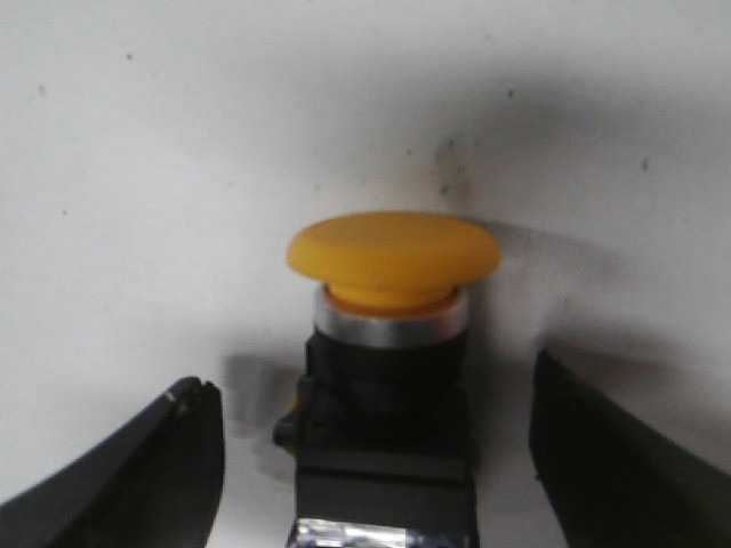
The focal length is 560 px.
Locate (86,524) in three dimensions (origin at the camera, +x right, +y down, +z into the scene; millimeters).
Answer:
(-33, 32, 68)

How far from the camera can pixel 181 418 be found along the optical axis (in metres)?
0.097

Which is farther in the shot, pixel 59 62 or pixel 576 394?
pixel 59 62

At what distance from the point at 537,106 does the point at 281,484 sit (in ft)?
0.338

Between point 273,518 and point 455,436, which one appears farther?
point 273,518

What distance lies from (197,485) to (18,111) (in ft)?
0.295

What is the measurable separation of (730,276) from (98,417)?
14.4cm

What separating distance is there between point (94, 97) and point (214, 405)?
0.071 metres

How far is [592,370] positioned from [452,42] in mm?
73

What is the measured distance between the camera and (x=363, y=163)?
118 mm

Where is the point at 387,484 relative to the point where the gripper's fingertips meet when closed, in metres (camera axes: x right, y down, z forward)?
(0.002, 0.008, -0.017)

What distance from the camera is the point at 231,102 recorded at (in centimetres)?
11.9

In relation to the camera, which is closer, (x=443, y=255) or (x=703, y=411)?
(x=443, y=255)

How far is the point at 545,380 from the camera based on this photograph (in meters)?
0.108

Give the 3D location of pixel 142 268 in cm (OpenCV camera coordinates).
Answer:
(-5.0, 0.2, 12.9)

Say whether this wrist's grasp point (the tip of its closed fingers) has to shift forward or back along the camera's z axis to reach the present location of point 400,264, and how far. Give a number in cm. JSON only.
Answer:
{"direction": "back", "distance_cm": 2.7}

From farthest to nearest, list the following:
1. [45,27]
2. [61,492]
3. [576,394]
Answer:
1. [45,27]
2. [576,394]
3. [61,492]

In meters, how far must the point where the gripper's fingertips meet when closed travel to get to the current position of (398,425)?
0.019

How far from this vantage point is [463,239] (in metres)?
0.097

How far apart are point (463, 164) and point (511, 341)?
3.9 centimetres

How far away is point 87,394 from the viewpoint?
13.8 centimetres

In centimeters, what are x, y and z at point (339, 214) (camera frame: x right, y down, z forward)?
(-0.5, -1.0, 12.1)

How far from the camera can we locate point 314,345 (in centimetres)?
10.7

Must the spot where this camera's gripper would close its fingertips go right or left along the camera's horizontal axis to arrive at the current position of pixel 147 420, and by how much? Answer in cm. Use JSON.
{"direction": "left", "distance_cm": 3.9}

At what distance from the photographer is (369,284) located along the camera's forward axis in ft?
0.296

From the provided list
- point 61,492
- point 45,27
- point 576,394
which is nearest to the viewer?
point 61,492

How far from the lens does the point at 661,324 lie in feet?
0.380
